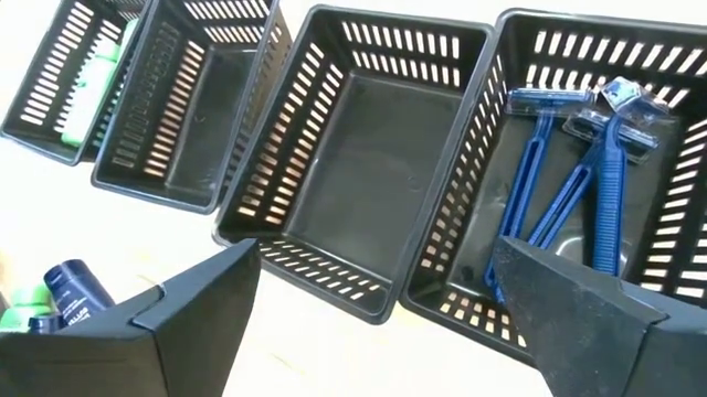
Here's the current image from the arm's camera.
[INFO] pixel (597, 266) range from camera: 18 centimetres
[INFO] pixel (610, 231) → pixel (162, 41) length: 32 centimetres
[INFO] pixel (610, 231) depth estimate: 17 centimetres
[INFO] extra depth of pixel (165, 160) over pixel (526, 137): 8 centimetres
[INFO] camera-to-pixel (162, 41) distance: 28 centimetres
[INFO] est. distance pixel (397, 340) to pixel (526, 137): 14 centimetres
[INFO] depth reading for pixel (397, 340): 21 centimetres
